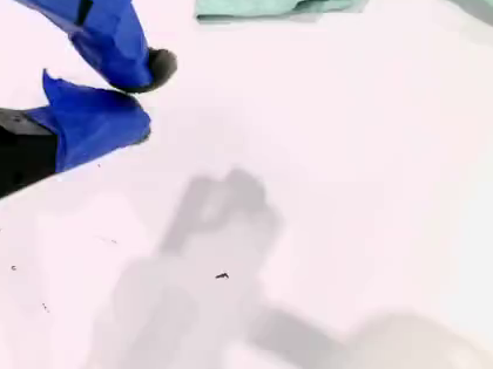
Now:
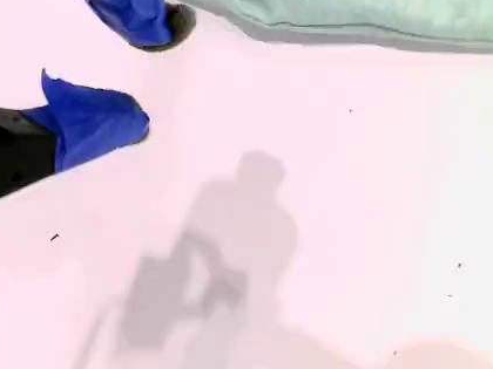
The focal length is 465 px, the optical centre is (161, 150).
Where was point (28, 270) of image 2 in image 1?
[190, 278]
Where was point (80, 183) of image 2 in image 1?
[297, 196]
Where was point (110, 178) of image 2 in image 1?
[354, 207]
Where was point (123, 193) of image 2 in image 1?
[374, 236]
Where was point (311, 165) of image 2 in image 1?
out of view
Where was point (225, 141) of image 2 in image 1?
out of view
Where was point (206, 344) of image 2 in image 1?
out of view
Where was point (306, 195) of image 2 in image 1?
out of view
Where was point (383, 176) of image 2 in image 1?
out of view
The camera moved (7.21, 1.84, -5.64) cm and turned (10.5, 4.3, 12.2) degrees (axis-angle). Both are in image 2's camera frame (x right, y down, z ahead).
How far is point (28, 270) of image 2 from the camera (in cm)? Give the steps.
In image 1: (190, 278)
Lens distortion: small
With the camera's turn undone = (190, 278) rotated by (-10.5, -4.3, -12.2) degrees = (194, 368)
Shift in x = 194 - 28 = 166 px
Pixels from centre = 194 - 161 = 33 px
Depth = (focal length · move right - pixels from centre · move ahead) / shift = (465 · 7.21 - 33 · (-5.64)) / 166 = (3352.65 - (-186.12)) / 166 = 3538.77 / 166 = 21.3 cm
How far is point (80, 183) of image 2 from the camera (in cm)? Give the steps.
In image 1: (297, 196)
Lens distortion: small
With the camera's turn undone = (297, 196) rotated by (-10.5, -4.3, -12.2) degrees = (279, 255)
Shift in x = 279 - 80 = 199 px
Pixels from centre = 279 - 161 = 118 px
Depth = (focal length · move right - pixels from centre · move ahead) / shift = (465 · 7.21 - 118 · (-5.64)) / 199 = (3352.65 - (-665.52)) / 199 = 4018.17 / 199 = 20.2 cm
